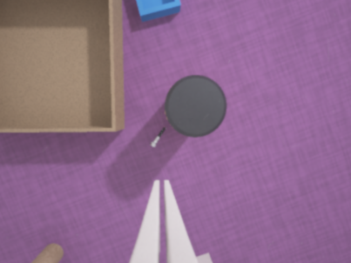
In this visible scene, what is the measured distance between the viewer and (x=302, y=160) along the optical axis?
0.351 meters

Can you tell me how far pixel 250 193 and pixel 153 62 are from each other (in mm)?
269

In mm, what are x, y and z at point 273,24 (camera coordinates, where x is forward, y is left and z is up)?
(331, -158, 171)

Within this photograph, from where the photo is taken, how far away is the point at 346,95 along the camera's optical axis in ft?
1.134

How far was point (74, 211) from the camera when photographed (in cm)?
33.8

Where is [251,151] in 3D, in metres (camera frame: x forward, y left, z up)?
(0.345, -0.127, -0.032)

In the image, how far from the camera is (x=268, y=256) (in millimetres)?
361

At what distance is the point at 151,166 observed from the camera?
0.339m

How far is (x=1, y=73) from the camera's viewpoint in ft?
1.025

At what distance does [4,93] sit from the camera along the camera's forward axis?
12.40 inches

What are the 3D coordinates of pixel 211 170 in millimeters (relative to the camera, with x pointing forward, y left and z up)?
(344, -61, -64)

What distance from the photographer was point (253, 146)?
34.5 centimetres

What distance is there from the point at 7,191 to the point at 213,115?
0.356m

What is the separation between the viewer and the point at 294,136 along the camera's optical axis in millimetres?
347

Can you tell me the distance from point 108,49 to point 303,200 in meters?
0.407
